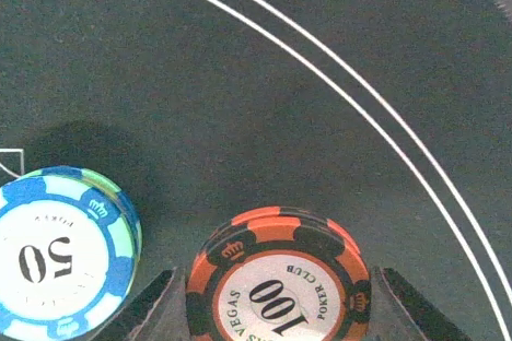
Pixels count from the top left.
If I rotate the picture 270 degrees clockwise, is the gripper above or below the teal striped chip at (x=42, y=268)? Format: JSON -> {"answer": "above"}
Which vertical edge of the picture, left or right, is nearest to the teal striped chip at (x=42, y=268)? Format: JSON -> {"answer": "left"}
